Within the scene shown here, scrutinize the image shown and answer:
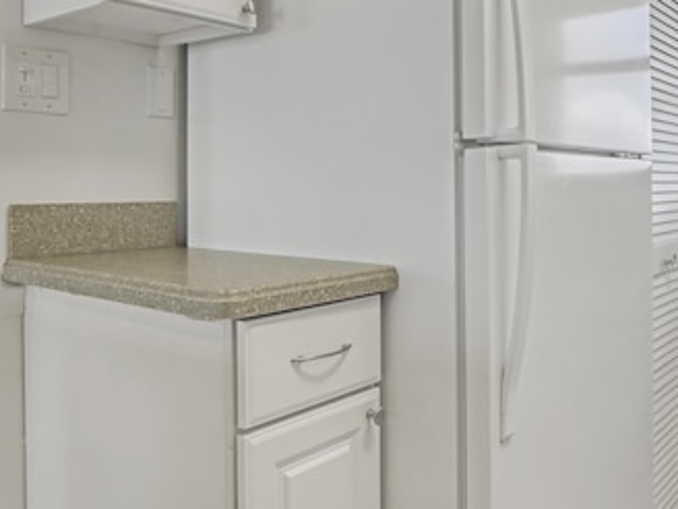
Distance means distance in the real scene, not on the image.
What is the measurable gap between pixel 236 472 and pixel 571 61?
100 cm

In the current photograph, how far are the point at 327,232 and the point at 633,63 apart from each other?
87cm

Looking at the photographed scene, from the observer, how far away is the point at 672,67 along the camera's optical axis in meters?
2.24

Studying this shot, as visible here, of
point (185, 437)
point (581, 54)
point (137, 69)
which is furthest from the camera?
point (137, 69)

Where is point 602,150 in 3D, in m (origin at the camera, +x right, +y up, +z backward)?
(0.59, 0.23, -1.60)

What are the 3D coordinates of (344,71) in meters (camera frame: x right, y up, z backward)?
(0.01, 0.36, -1.45)

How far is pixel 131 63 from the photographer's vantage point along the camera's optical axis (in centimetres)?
177

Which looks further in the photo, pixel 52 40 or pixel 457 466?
pixel 52 40

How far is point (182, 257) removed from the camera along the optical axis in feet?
5.25

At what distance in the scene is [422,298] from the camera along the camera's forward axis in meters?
1.37

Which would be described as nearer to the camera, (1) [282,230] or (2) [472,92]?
(2) [472,92]

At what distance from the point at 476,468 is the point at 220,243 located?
77cm

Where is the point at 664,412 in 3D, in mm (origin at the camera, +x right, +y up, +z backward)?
(997, -482, -2229)

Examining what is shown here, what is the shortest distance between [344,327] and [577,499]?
0.68 m

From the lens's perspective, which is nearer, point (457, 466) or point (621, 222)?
point (457, 466)

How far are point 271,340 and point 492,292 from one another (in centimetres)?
39

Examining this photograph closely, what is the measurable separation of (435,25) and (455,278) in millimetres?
453

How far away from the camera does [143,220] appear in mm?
1803

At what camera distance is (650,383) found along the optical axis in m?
1.89

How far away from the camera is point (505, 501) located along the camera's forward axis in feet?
4.43

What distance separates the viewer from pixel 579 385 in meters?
1.57

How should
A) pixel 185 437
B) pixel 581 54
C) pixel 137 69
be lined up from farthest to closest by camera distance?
pixel 137 69
pixel 581 54
pixel 185 437

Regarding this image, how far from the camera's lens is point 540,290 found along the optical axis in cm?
140
